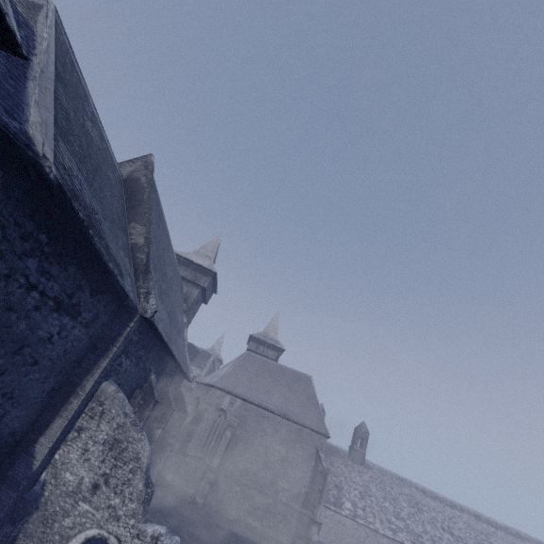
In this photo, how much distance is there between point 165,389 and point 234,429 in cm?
864

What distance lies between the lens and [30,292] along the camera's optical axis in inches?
241

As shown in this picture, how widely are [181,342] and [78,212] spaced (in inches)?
632

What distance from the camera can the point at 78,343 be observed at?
27.9ft

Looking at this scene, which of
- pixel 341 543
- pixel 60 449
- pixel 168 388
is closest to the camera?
pixel 60 449

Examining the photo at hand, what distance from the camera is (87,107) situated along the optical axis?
29.7ft

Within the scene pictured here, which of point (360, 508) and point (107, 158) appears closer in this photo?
point (107, 158)

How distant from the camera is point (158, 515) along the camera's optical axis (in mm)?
15253

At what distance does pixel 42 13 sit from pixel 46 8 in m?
0.46

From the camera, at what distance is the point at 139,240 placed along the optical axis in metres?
11.5

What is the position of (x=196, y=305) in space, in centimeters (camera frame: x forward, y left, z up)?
(2565, 659, -292)

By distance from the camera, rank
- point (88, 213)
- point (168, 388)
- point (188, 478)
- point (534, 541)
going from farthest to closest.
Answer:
point (534, 541) > point (188, 478) > point (168, 388) > point (88, 213)

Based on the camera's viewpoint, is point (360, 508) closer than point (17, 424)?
No

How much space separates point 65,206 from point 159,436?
14.0 metres

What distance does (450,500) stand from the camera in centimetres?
3740

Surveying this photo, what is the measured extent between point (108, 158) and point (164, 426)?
13464 millimetres

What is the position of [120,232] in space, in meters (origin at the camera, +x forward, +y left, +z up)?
(9.88, 5.06, 1.31)

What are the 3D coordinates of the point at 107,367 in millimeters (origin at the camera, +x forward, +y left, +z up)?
(9348, 5251, -3053)

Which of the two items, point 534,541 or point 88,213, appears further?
point 534,541

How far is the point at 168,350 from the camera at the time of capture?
13.7m

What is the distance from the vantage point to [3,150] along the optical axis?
480cm

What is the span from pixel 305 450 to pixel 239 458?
16.5ft

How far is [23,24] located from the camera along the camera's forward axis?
6206mm
